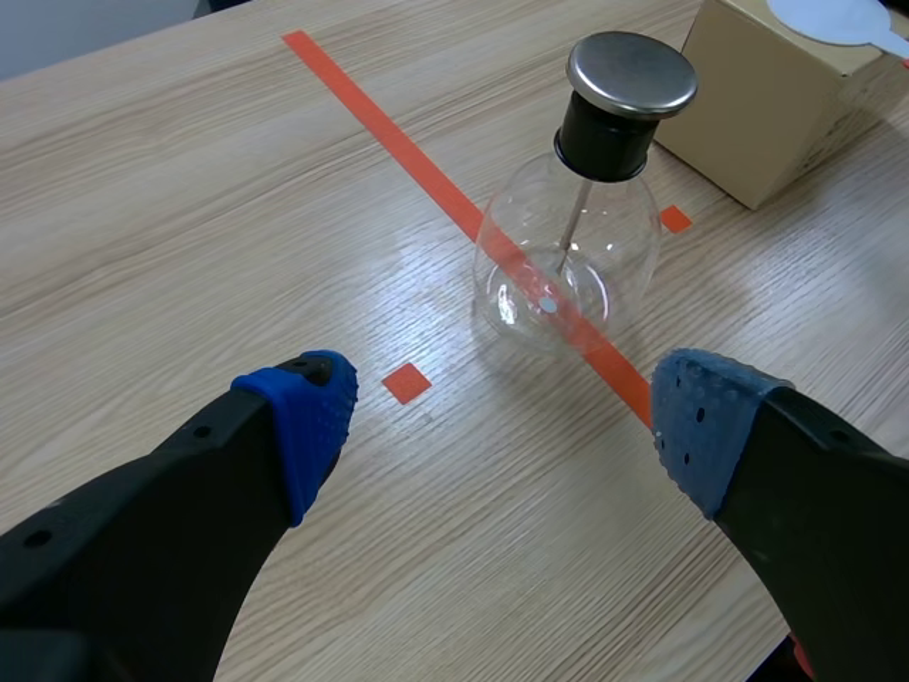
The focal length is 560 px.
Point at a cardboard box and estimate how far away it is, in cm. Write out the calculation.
Position in the image: (784, 98)
Endpoints: (739, 199), (808, 40)
Span in the image = √((808 − 739)² + (199 − 40)²) = 173 px
Actual span ≈ 10.0 cm
Depth = focal length × actual span ÷ span in the image = 560 × 10.0 ÷ 173 = 32.4 cm
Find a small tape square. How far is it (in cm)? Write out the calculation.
Position in the image: (405, 382)
Endpoints: (396, 369), (417, 396)
Span in the image = √((417 − 396)² + (396 − 369)²) = 34 px
Actual span ≈ 1.9 cm
Depth = focal length × actual span ÷ span in the image = 560 × 1.9 ÷ 34 = 31.3 cm
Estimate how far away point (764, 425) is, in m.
0.09
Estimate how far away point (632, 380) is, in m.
0.31
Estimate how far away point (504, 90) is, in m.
0.43
